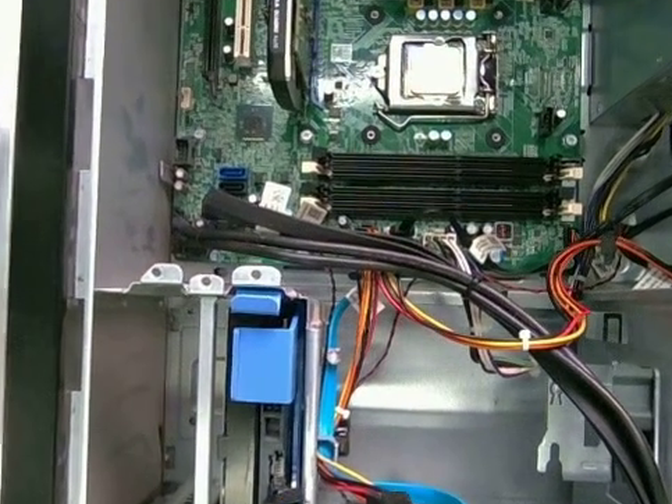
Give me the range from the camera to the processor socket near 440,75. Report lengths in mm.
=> The processor socket near 440,75 sits about 327 millimetres away.
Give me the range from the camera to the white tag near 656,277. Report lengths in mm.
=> The white tag near 656,277 sits about 284 millimetres away.
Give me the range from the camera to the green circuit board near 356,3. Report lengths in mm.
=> The green circuit board near 356,3 sits about 338 millimetres away.
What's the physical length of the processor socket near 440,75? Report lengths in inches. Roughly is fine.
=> Looks like 3 inches.
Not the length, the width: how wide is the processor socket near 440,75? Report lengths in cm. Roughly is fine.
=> Best guess: 5 centimetres.
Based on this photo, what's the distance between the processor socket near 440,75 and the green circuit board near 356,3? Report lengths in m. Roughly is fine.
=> I get 0.07 metres.
